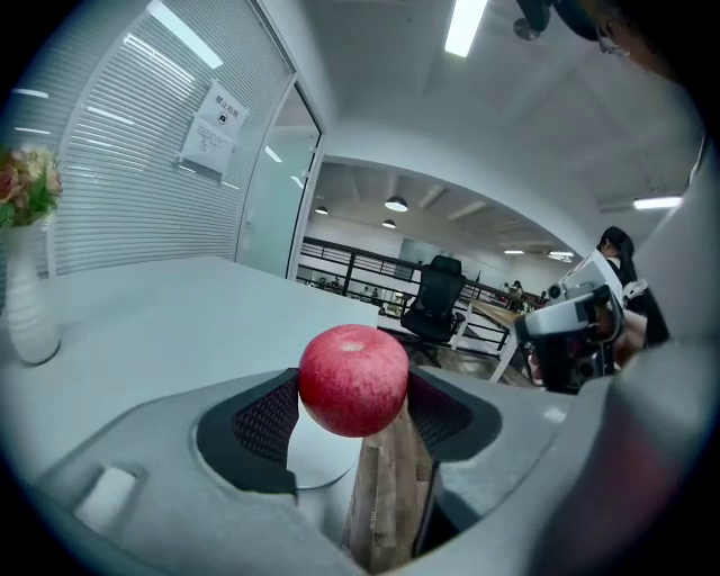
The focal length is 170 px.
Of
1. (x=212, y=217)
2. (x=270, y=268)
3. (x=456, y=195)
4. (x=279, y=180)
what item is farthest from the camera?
(x=456, y=195)

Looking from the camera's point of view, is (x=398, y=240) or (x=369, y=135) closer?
(x=369, y=135)

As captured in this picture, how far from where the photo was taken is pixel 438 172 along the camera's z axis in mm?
1833

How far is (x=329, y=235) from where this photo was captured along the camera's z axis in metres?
4.076

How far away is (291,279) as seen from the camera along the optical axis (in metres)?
2.196

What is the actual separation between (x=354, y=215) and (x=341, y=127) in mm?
2120

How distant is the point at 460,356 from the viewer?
6.516 feet

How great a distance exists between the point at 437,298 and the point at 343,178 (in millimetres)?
3508

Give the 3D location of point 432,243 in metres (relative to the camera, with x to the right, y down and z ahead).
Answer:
(1.803, -1.021, 3.856)

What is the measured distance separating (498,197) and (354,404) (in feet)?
9.462

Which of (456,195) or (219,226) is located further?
(456,195)

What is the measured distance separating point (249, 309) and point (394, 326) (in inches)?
84.95

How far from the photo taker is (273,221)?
1530 mm

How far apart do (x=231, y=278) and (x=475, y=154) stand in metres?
3.004

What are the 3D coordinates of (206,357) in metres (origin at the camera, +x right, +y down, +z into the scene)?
(-0.251, 0.119, 0.214)

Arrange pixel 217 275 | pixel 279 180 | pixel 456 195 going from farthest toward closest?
pixel 456 195
pixel 279 180
pixel 217 275

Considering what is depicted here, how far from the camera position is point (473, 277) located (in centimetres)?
383.4

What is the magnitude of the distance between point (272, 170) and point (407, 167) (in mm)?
1600

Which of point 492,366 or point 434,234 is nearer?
point 492,366

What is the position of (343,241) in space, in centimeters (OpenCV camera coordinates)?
(-35.2, -108.5, 405.8)

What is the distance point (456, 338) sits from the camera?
208.0 centimetres

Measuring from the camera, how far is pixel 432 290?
6.084 feet

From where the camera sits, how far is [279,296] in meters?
0.573
